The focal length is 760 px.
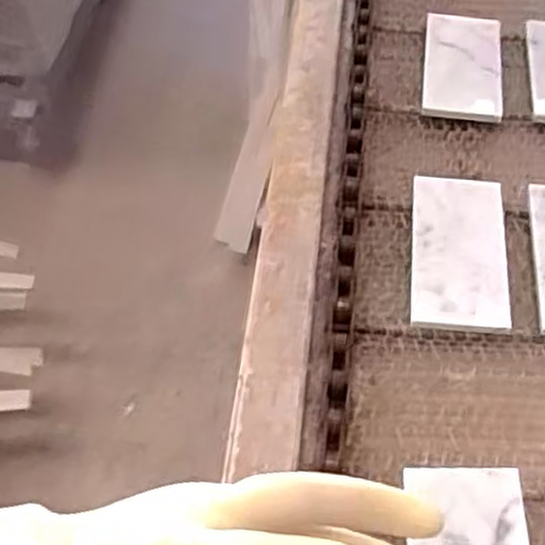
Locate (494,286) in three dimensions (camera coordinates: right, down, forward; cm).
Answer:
(18.2, 1.1, 60.5)

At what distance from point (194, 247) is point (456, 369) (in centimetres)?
131.8

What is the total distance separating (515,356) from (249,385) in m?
0.212

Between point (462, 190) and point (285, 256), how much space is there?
0.575 feet

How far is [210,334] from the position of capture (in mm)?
1611

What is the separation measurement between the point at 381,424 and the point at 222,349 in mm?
1042

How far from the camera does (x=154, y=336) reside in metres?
1.621

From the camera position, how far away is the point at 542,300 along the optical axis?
1.953 ft

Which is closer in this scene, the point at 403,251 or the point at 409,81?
the point at 403,251

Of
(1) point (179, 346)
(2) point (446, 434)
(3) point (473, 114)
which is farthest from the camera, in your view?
(1) point (179, 346)

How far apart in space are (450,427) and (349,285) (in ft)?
0.465

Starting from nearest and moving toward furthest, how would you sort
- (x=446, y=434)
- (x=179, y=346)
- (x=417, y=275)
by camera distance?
(x=446, y=434), (x=417, y=275), (x=179, y=346)

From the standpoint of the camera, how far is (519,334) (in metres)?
0.592

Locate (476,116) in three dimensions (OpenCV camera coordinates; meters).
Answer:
(0.207, -0.159, 0.752)

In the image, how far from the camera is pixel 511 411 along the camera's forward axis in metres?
0.566

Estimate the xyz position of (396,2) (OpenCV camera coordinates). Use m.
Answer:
(0.151, -0.326, 0.907)

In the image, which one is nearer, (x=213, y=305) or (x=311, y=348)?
(x=311, y=348)

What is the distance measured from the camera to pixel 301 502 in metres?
0.315

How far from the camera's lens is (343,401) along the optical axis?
56.1 cm

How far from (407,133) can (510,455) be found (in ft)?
1.137

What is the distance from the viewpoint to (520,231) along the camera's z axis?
2.185 ft

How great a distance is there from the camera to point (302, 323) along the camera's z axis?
23.93 inches

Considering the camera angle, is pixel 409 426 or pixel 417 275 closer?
pixel 409 426
